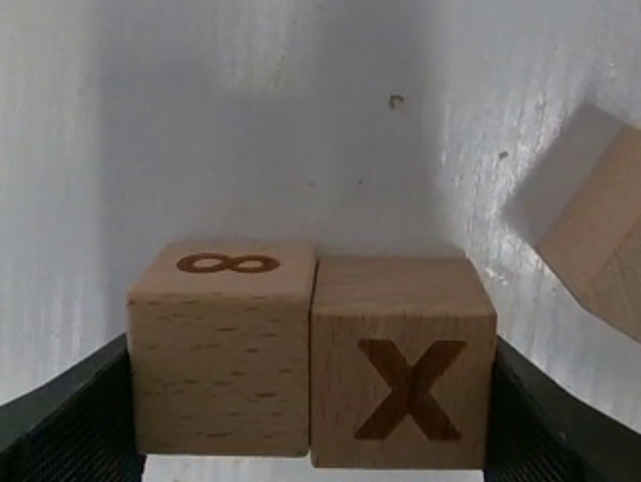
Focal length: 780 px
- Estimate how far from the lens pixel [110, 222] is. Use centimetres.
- ~15.4 centimetres
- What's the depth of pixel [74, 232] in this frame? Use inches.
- ~6.1 inches
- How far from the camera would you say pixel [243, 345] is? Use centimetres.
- ~12.4 centimetres
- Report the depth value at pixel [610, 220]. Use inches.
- ~5.1 inches
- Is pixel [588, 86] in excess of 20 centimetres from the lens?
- No
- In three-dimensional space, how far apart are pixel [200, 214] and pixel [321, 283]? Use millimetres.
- ~32 millimetres
